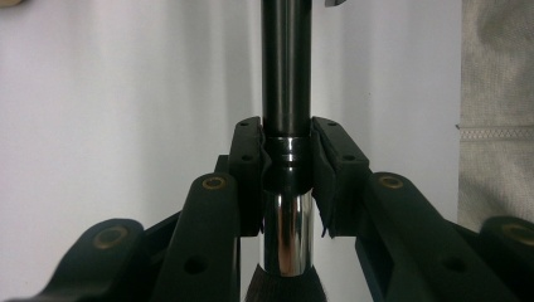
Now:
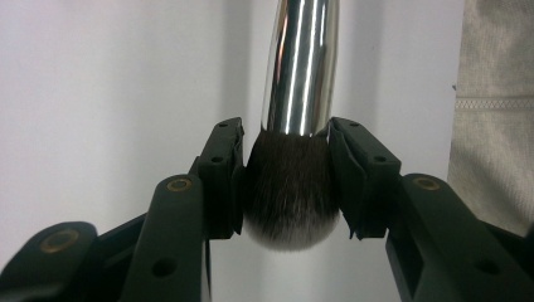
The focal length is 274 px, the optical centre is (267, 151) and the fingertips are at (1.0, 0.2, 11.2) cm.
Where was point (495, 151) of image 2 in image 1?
[508, 183]
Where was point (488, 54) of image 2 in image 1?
[493, 83]
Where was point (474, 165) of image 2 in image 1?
[487, 197]
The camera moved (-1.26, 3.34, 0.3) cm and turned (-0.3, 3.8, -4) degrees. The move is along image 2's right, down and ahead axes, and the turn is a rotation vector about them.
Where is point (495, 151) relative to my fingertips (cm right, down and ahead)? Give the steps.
Match in image 1: (508, 183)
Lens distortion: small
Corrected for the turn = (508, 183) rotated by (0.3, -3.8, 4) degrees = (475, 195)
Shift in y = 195 - 151 = 44 px
Pixels from centre = 195 - 151 = 44 px
Depth = (focal length * move down - pixels from centre * move ahead) / shift = (274 * 3.34 - 44 * 0.3) / 44 = (915.16 - 13.2) / 44 = 901.96 / 44 = 20.5 cm
Right of the camera ≈ 17.3 cm
Down from the camera ≈ 0.0 cm
From the fingertips = (right, down, depth) - fingertips = (17.3, 0.0, 20.5) - (1.0, 0.2, 11.2) = (16.3, -0.2, 9.3) cm
If I closed now, would that point be between the fingertips? no
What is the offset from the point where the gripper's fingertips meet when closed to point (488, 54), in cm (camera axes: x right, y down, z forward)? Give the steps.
Match in image 1: (493, 83)
Lens distortion: small
Corrected for the turn = (493, 83) rotated by (0.3, -3.8, 4) degrees = (468, 99)
Shift in y = 99 - 54 = 45 px
Pixels from centre = 99 - 151 = -52 px
Depth = (focal length * move down - pixels from centre * move ahead) / shift = (274 * 3.34 - (-52) * 0.3) / 45 = (915.16 - (-15.6)) / 45 = 930.76 / 45 = 20.7 cm
Right of the camera ≈ 16.9 cm
Down from the camera ≈ -7.4 cm
From the fingertips = (right, down, depth) - fingertips = (16.9, -7.4, 20.7) - (1.0, 0.2, 11.2) = (15.9, -7.6, 9.5) cm
If I closed now, would that point be between the fingertips? no
